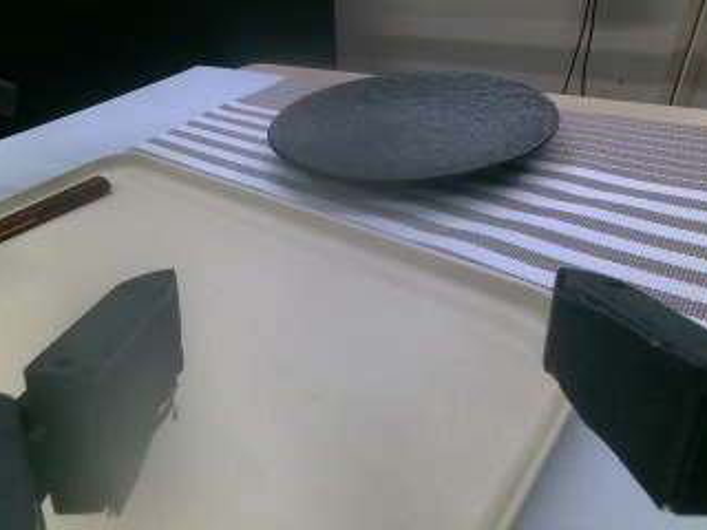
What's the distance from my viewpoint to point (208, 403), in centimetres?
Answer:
Approx. 18.7 cm
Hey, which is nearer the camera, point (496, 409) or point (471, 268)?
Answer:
Point (496, 409)
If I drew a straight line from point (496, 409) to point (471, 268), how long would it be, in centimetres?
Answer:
Approx. 7.1 cm
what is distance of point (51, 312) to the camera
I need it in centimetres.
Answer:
Approx. 24.1 cm
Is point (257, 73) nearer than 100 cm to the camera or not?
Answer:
Yes
